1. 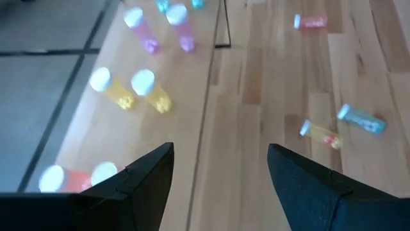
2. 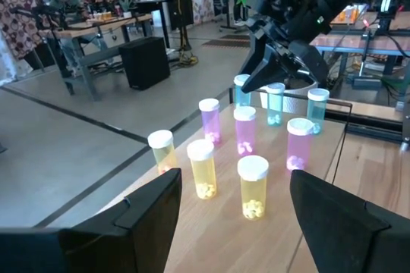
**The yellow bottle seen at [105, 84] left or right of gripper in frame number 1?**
left

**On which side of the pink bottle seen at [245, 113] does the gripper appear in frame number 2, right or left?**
left

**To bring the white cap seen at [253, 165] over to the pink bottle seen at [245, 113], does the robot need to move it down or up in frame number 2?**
up

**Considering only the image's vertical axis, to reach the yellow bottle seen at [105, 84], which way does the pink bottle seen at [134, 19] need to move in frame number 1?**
down

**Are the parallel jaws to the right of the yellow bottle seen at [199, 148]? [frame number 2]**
yes

